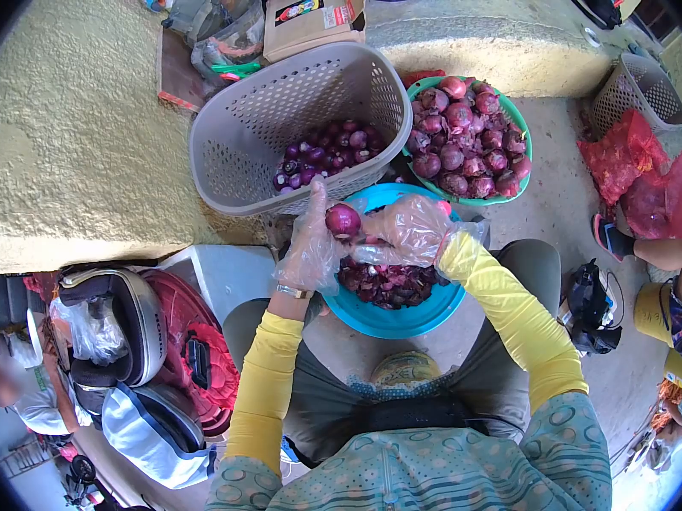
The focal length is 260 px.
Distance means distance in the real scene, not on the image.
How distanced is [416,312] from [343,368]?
0.333 metres

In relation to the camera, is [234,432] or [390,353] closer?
[234,432]

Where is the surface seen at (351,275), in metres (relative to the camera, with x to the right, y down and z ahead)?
(0.029, 0.056, 0.746)

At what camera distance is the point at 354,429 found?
0.388 meters

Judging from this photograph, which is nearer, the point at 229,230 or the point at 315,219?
the point at 315,219

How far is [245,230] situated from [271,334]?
1.625 feet

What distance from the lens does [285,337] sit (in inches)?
12.91

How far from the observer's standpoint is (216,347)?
0.457 m

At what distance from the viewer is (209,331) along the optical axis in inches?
18.34

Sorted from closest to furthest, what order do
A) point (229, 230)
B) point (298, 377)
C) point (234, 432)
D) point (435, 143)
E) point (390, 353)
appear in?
point (234, 432) → point (298, 377) → point (435, 143) → point (229, 230) → point (390, 353)

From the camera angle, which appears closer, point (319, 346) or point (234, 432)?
point (234, 432)

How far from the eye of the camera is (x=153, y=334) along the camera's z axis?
36.3 cm

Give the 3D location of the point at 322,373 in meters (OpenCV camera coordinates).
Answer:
(-0.032, 0.200, 0.414)

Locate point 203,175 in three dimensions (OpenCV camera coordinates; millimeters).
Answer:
(-296, -171, 492)

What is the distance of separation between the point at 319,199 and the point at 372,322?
0.420 meters

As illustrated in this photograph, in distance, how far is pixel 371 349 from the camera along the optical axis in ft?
2.738

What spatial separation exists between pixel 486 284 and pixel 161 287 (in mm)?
627

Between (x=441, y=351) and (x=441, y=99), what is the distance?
2.373 ft

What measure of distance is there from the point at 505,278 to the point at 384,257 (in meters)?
0.159

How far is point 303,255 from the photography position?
31.3 cm

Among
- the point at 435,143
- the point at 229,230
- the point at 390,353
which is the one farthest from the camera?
the point at 390,353

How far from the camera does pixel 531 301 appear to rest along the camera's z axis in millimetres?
262

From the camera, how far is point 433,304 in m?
0.681
